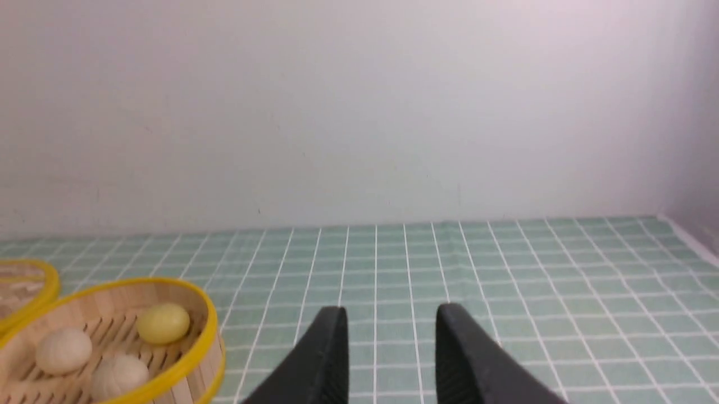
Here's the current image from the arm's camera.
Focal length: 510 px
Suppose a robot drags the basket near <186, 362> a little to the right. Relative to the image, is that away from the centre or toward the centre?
toward the centre

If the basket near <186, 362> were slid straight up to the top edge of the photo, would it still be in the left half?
yes

